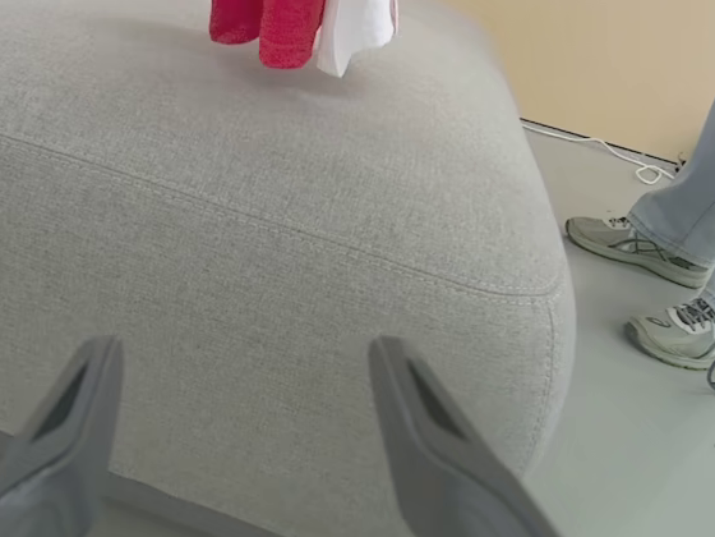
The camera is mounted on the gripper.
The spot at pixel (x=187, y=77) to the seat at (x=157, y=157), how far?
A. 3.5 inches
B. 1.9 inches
A.
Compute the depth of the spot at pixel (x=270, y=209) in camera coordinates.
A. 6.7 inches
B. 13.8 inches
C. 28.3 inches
B.
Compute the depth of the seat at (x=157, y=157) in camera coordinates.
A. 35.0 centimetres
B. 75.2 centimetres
A.
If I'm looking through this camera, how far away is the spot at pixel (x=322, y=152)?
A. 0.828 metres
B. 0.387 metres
B.
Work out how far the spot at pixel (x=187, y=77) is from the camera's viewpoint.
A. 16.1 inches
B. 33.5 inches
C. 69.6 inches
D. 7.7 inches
A.
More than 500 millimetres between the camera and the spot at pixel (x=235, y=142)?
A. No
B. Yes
A.
